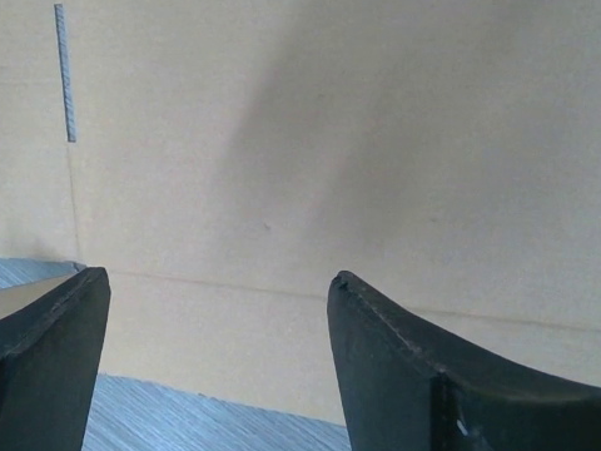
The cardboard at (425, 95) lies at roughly 19.3 centimetres from the camera.
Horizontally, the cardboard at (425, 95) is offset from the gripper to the right.
